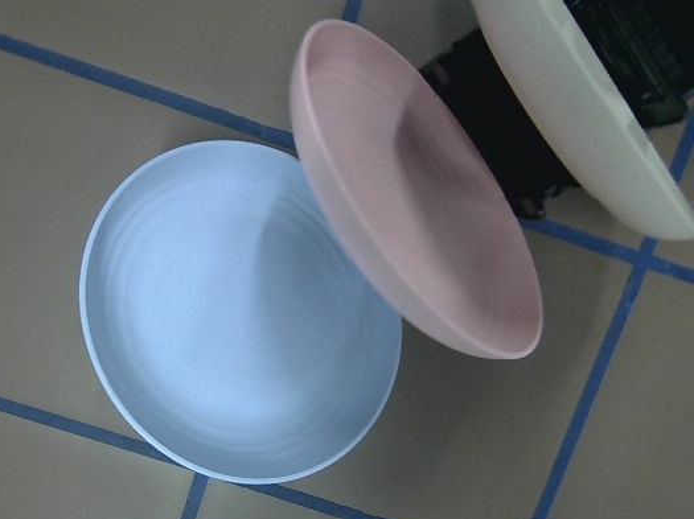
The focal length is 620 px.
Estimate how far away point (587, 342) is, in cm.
42.9
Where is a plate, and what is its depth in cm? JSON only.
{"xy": [242, 344], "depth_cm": 41.3}
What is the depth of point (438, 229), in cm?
35.5
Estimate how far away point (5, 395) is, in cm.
42.4
